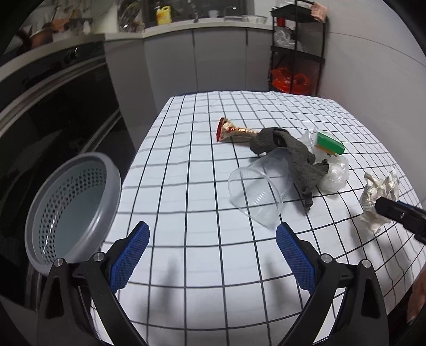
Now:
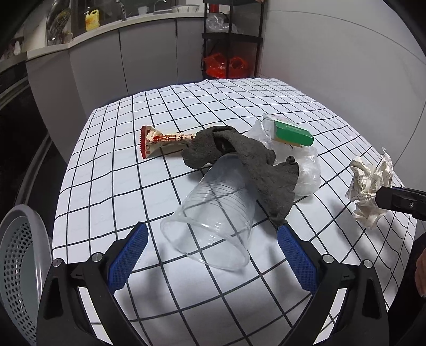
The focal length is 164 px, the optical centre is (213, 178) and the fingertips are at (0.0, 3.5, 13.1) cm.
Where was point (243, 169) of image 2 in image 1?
[289, 157]
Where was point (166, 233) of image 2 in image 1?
[230, 190]
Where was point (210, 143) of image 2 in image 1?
[270, 137]
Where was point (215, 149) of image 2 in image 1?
[272, 142]
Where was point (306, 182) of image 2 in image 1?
[333, 180]
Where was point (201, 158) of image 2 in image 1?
[262, 146]
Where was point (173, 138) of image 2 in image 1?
[243, 131]
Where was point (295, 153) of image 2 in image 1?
[330, 159]
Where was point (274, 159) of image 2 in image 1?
[314, 161]
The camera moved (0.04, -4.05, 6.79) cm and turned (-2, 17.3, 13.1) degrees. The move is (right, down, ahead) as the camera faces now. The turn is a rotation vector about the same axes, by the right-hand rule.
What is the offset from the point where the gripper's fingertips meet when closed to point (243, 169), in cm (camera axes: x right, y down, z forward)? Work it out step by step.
In image 1: (289, 157)
Lens distortion: too large to triangulate
Depth: about 14.6 cm
Right of the camera = (x - centre x) * depth / focal length = (243 - 213) * 14.6 / 164 = 2.7 cm
Down from the camera = (y - centre y) * depth / focal length = (169 - 178) * 14.6 / 164 = -0.8 cm
From the fingertips = (right, down, depth) - fingertips = (2.7, -0.8, 14.6) - (0.0, 3.5, 13.1) = (2.7, -4.3, 1.5) cm
Between the fingers? no
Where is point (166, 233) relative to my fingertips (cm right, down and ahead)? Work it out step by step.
In image 1: (230, 190)
Lens distortion: too large to triangulate
Depth: about 14.8 cm
Right of the camera: about -4.6 cm
Down from the camera: about 5.4 cm
From the fingertips = (right, down, depth) - fingertips = (-4.6, 5.4, 14.8) - (0.0, 3.5, 13.1) = (-4.6, 1.9, 1.7) cm
Between the fingers? no
